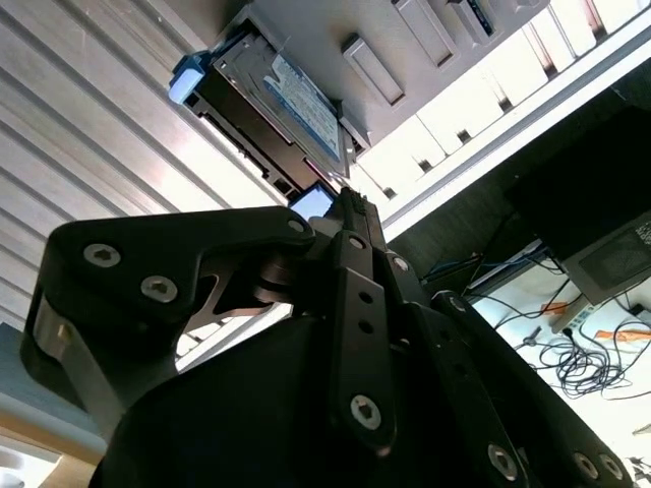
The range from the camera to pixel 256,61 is 21 centimetres.
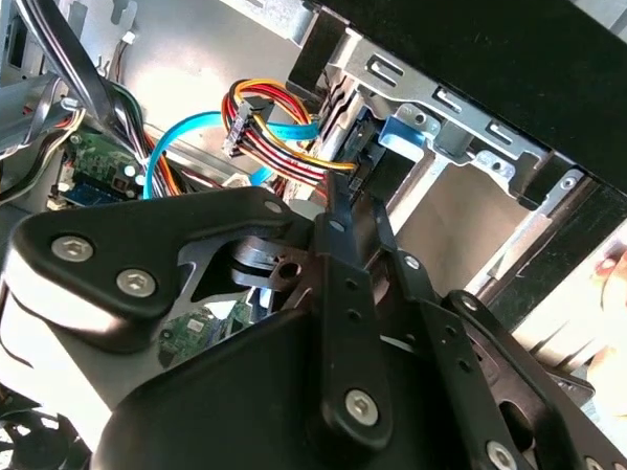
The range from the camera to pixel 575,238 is 15 centimetres.
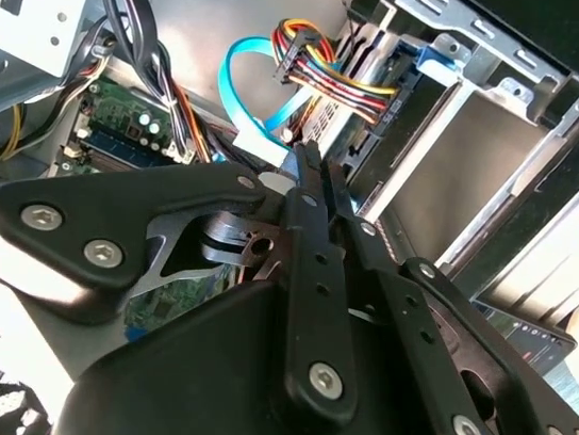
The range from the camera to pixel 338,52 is 27 centimetres.
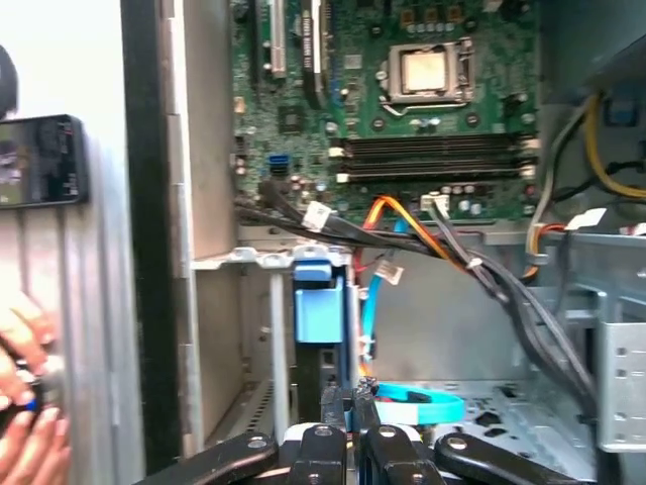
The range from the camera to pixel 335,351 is 20 centimetres.
